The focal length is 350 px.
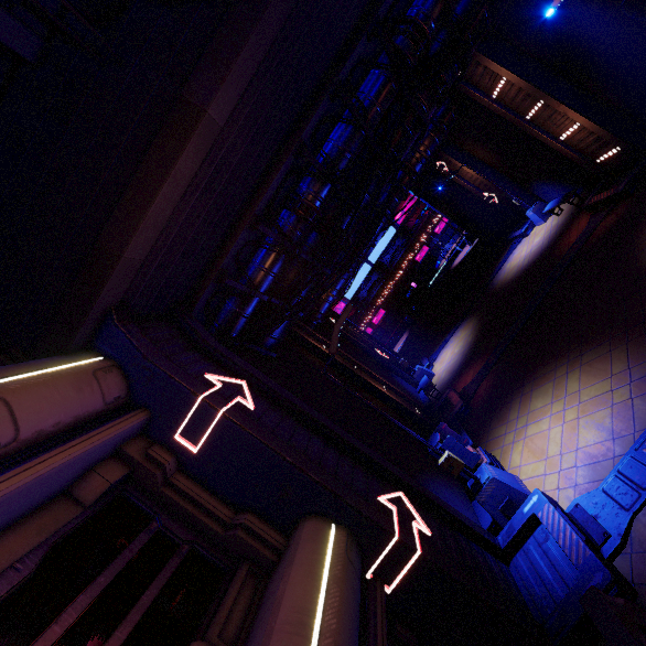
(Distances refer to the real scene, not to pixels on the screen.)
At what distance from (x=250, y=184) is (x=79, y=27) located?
348 centimetres

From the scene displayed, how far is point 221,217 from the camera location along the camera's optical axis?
24.3ft

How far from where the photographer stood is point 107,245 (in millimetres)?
5496

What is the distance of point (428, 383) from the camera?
18553 millimetres

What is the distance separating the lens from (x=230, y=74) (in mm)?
5070

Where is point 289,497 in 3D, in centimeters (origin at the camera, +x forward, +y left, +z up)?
(581, 54, -283)

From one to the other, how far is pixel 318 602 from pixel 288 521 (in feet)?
5.55

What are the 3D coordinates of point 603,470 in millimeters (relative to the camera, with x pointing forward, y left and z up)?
(6938, -5614, -2939)

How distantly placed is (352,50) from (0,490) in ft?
30.8

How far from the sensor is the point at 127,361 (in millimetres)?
6019

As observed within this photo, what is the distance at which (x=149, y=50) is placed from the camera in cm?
535

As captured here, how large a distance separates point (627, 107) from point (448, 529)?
15.1 meters

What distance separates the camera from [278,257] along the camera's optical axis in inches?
365

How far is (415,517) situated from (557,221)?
58.0 ft

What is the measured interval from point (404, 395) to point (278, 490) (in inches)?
446

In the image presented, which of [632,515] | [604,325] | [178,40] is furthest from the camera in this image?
[604,325]

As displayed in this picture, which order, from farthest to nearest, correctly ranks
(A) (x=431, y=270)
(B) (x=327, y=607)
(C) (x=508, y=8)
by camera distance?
(A) (x=431, y=270)
(C) (x=508, y=8)
(B) (x=327, y=607)

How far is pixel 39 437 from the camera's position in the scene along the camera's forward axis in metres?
4.48

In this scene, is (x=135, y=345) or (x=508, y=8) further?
(x=508, y=8)

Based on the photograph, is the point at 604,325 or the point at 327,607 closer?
the point at 327,607

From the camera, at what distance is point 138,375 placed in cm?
601

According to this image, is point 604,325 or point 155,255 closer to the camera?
point 155,255

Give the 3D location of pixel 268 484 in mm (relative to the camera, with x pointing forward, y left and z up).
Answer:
(5841, 885, -2631)
